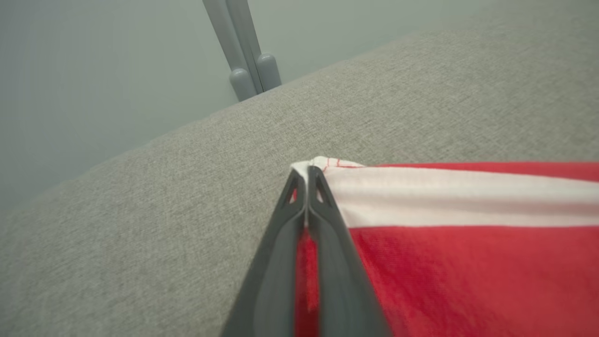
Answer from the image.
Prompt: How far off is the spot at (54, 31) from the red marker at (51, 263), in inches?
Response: This photo doesn't show any red marker.

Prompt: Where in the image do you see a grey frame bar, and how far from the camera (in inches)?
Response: (241, 52), 16.8 inches

